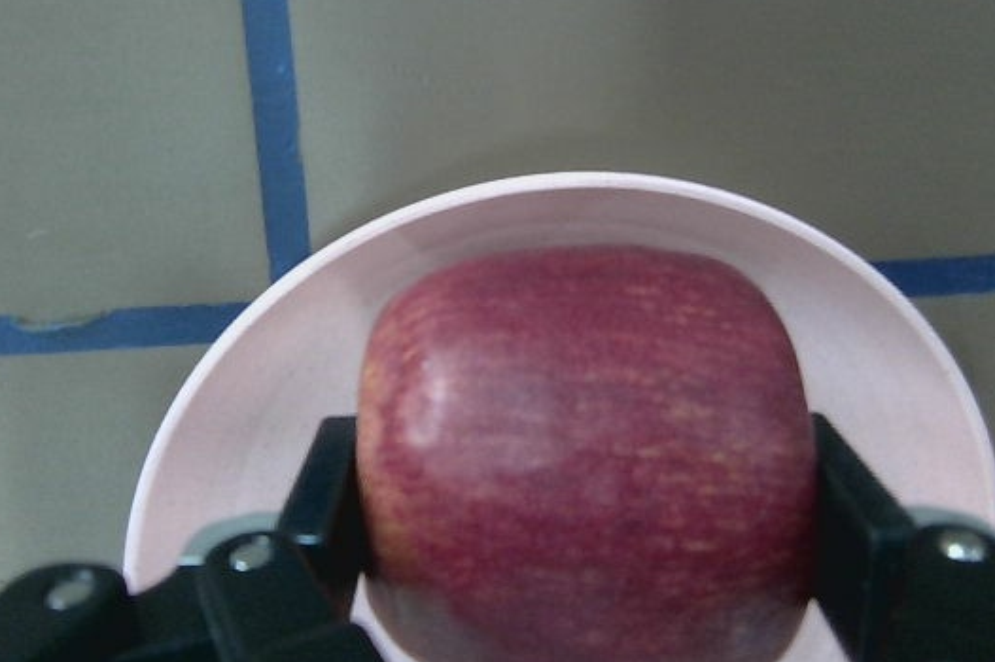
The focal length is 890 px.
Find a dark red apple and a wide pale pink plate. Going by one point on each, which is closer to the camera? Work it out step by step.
Dark red apple: pixel (589, 434), depth ~ 12.2 cm
Wide pale pink plate: pixel (231, 445), depth ~ 19.6 cm
Comparison: 12.2 < 19.6
Answer: dark red apple
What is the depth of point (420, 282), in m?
0.146
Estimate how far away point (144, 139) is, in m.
0.196
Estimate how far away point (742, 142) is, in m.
0.205
